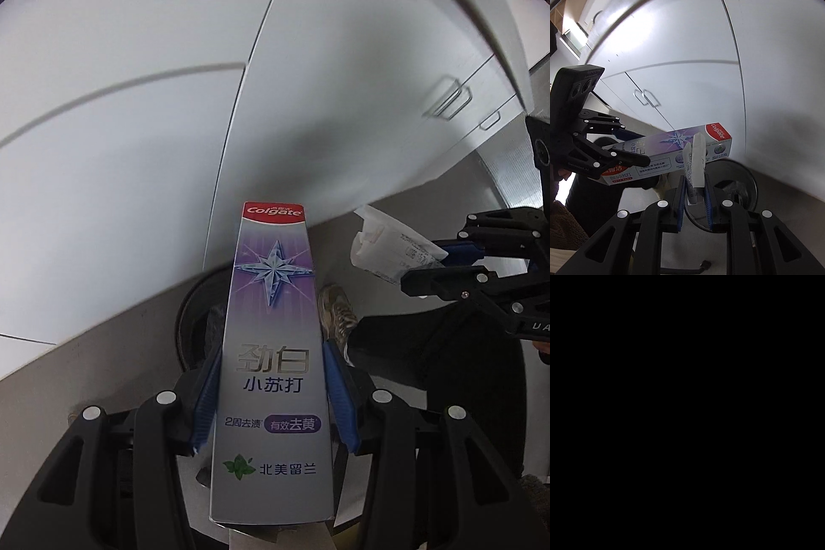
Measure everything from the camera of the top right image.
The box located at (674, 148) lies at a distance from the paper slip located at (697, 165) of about 0.060 m.
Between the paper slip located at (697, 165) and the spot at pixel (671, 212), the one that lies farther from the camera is the paper slip located at (697, 165).
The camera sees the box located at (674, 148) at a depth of 0.173 m.
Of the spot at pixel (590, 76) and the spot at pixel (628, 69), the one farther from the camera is the spot at pixel (628, 69).
